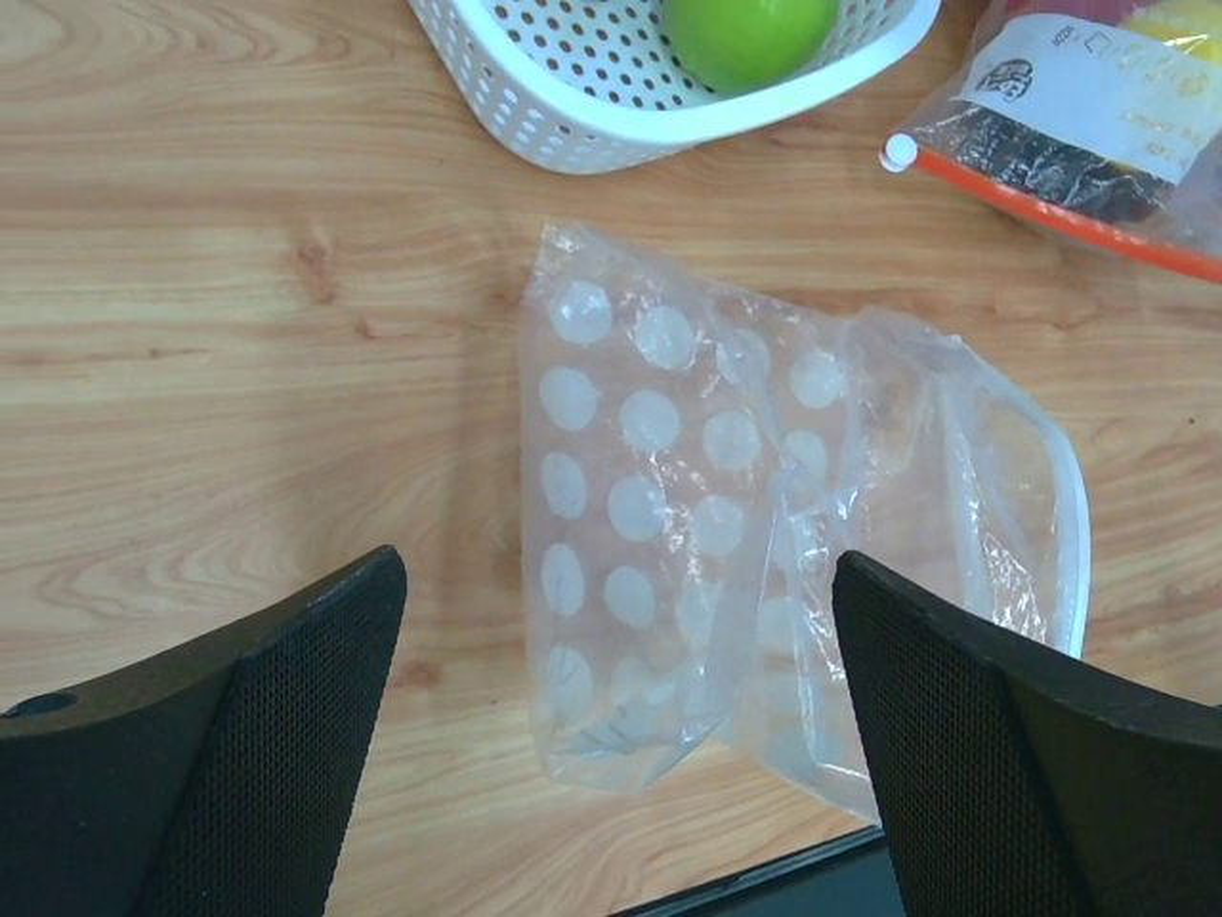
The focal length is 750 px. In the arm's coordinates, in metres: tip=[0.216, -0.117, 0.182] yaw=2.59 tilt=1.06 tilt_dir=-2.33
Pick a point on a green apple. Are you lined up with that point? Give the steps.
Green apple: pixel (739, 46)
Spot straight below the gripper: (474, 573)
Offset right in the picture ≈ 0.098 m
Offset up in the picture ≈ 0.232 m
Picture right, in the arm's axes = (cos(yaw), sin(yaw)) = (cos(2.59), sin(2.59)) = (-0.852, 0.524)
Picture up, in the arm's axes = (-sin(yaw), cos(yaw)) = (-0.524, -0.852)
Move = offset right × picture right + offset up × picture up = 0.098 × (-0.852, 0.524) + 0.232 × (-0.524, -0.852) = (-0.205, -0.146) m
Goal = tip + move = (0.216, -0.117) + (-0.205, -0.146) = (0.011, -0.263) m
Length of the move = √((-0.205)² + (-0.146)²) = 0.252 m
Lined up (within 0.02 m)? 0.252 ≥ 0.02, so no
